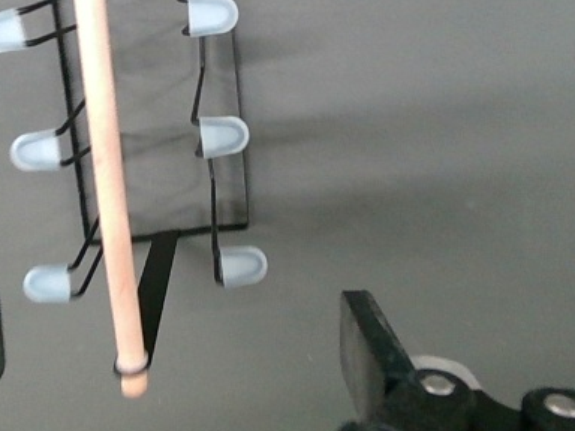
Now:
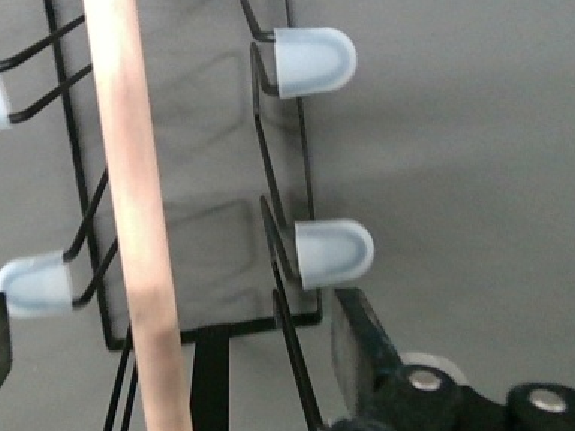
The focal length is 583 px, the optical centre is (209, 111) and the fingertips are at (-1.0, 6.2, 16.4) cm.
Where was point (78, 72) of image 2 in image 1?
[68, 27]
